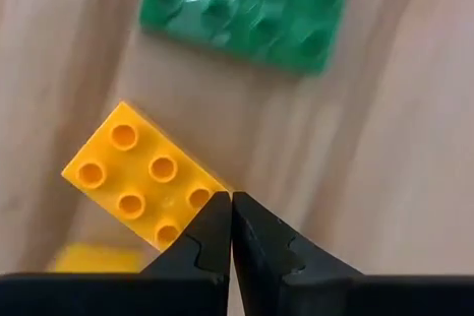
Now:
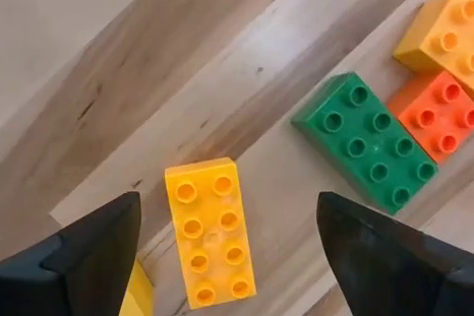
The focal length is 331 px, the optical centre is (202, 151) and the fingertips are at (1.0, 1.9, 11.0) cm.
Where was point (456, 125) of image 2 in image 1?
out of view
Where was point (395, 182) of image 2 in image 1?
[296, 32]
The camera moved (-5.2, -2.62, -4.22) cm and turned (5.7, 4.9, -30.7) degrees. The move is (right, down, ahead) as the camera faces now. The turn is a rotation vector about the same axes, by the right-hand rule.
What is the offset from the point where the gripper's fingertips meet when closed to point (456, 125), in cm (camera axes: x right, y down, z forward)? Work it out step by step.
Same point in image 1: out of view, so can't triangulate
Depth by eye ~ 15.0 cm
Right of the camera ~ 11.7 cm
Down from the camera ~ -1.2 cm
From the fingertips = (right, down, depth) - fingertips = (11.7, -1.2, 15.0) - (1.0, 1.9, 11.0) = (10.7, -3.1, 4.0) cm
Between the fingers? no
